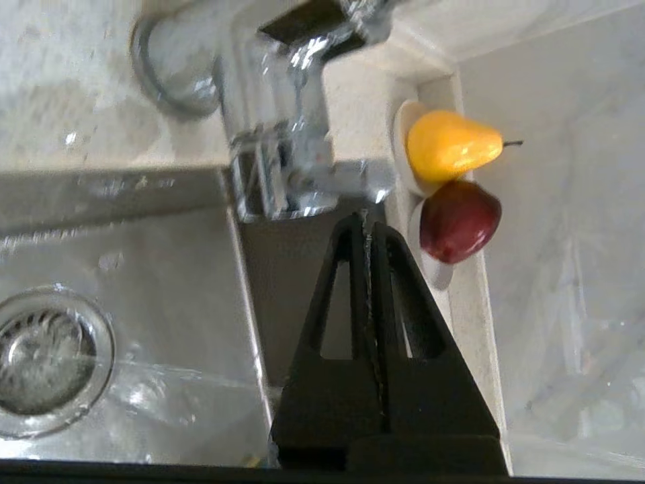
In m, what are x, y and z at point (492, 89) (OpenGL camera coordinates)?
(0.190, 0.171, -0.490)

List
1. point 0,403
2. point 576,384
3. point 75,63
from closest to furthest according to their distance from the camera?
point 75,63, point 0,403, point 576,384

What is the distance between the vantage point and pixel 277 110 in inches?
7.62

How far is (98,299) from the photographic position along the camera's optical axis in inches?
15.19

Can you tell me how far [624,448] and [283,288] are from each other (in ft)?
1.374

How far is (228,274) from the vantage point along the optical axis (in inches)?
20.44

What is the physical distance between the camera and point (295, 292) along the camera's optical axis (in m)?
0.509

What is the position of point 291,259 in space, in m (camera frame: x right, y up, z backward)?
(-0.036, -0.020, -0.505)

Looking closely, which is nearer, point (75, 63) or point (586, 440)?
point (75, 63)

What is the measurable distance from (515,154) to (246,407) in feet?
1.401

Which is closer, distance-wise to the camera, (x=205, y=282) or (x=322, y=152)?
(x=322, y=152)

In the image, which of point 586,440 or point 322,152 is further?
point 586,440

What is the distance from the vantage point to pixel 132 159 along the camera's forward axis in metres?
0.194

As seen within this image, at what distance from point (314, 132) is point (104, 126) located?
0.090m

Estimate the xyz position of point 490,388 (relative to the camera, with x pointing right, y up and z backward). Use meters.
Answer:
(0.203, -0.178, -0.523)

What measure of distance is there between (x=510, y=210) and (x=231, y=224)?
0.327 meters

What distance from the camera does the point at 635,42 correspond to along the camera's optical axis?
42.1cm

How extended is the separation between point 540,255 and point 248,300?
0.345 m

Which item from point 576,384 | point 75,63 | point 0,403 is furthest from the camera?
point 576,384

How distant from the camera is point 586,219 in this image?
46.2cm

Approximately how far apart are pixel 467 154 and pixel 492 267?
0.476 feet

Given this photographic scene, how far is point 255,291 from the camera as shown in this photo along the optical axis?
53.7cm

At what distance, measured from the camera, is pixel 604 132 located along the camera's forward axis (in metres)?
0.444
